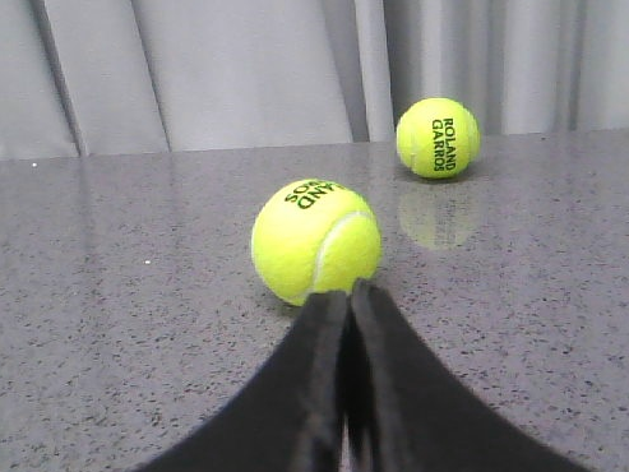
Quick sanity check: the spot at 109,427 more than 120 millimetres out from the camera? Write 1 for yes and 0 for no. 1
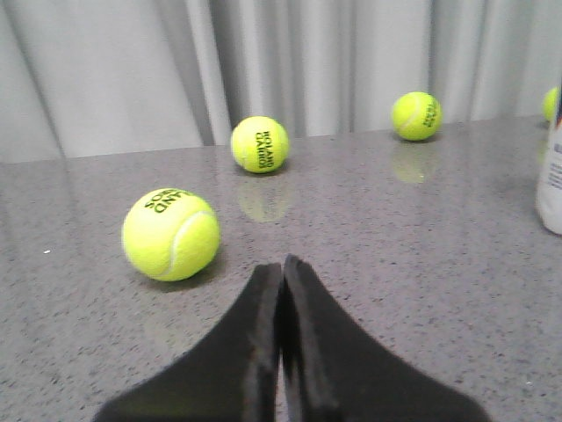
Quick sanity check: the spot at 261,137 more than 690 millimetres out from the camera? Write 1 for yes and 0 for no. 0
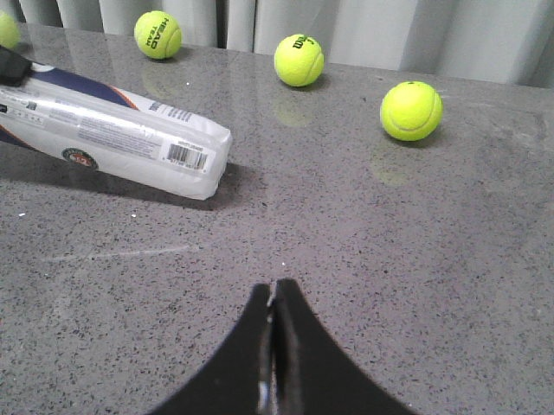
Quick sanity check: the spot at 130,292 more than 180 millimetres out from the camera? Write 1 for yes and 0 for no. 1
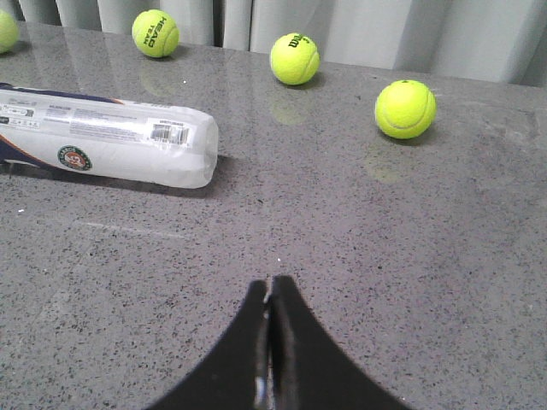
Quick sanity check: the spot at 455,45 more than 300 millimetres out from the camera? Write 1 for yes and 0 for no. 1
